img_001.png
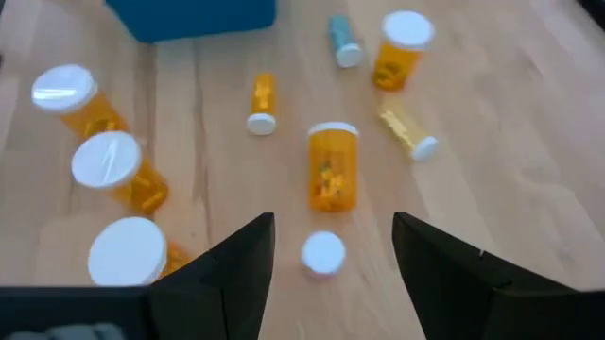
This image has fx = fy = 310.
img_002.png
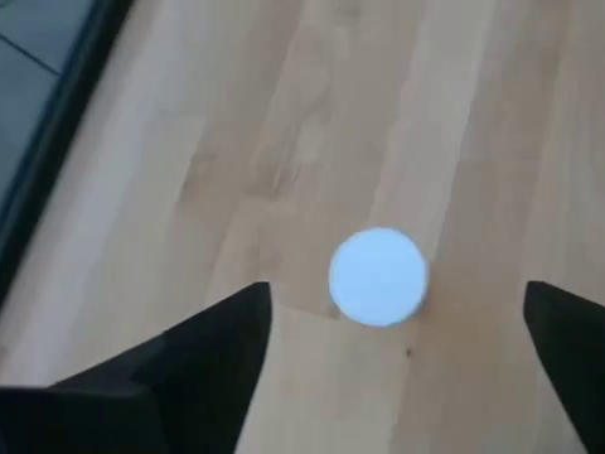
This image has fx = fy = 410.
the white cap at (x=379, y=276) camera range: 182 millimetres
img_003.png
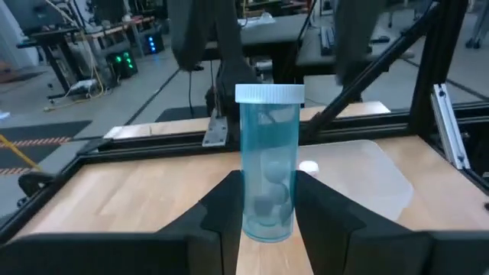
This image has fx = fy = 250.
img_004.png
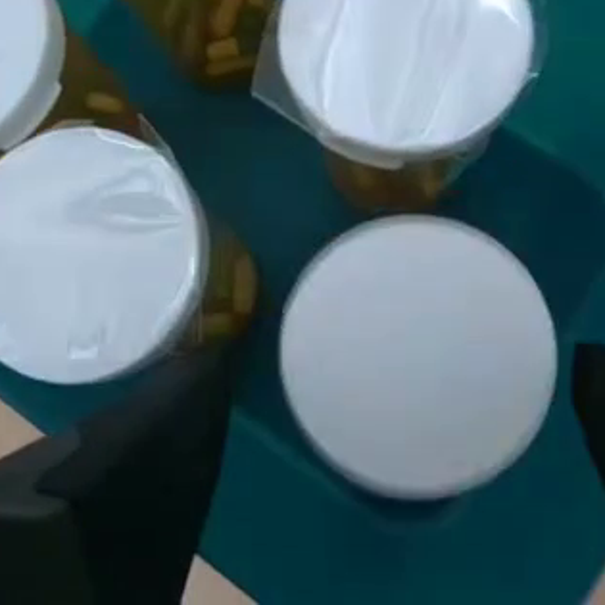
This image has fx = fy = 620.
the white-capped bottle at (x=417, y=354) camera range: 98 millimetres
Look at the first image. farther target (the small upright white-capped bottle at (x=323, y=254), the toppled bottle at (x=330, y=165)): the toppled bottle
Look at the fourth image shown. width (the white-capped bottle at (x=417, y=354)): 43 millimetres
